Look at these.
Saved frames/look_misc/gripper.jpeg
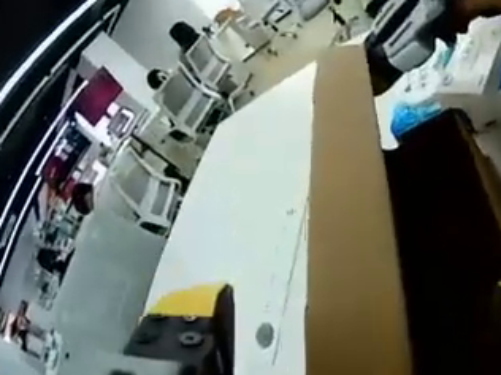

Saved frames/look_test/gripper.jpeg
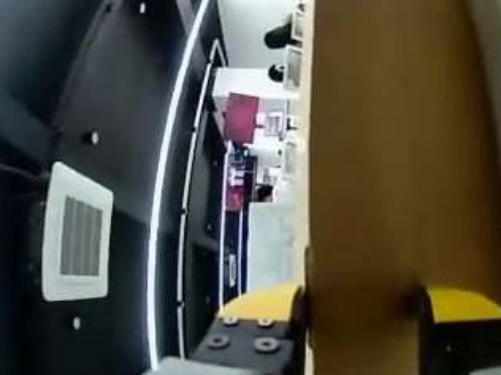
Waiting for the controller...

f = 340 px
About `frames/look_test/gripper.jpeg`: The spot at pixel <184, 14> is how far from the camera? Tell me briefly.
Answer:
Looks like 4.68 m.
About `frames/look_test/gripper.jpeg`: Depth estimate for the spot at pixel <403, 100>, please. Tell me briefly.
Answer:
I'd estimate 0.13 m.
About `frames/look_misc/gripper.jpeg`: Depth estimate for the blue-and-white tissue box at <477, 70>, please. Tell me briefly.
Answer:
Estimated at 0.27 m.
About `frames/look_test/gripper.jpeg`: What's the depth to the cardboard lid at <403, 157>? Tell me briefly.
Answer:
0.13 m.
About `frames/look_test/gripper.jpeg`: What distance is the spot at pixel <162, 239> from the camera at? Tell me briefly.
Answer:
I'd estimate 4.86 m.
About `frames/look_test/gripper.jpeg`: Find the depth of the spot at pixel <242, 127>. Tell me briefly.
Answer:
It's 3.69 m away.
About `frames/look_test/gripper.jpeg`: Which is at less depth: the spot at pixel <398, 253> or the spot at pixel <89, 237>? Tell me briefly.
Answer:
The spot at pixel <398, 253>, by the look of it.
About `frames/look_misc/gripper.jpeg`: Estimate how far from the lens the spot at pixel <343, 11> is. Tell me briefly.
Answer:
Approximately 2.35 m.
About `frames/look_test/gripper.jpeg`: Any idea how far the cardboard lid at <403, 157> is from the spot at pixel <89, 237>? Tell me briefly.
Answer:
2.95 m
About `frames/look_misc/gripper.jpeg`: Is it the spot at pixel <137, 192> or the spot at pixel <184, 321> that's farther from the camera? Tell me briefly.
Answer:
The spot at pixel <137, 192> is further away.
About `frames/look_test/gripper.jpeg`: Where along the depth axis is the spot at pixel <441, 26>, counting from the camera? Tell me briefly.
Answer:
0.14 m, roughly.
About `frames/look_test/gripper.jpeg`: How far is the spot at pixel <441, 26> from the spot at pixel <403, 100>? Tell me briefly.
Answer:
I'd say 0.06 m.
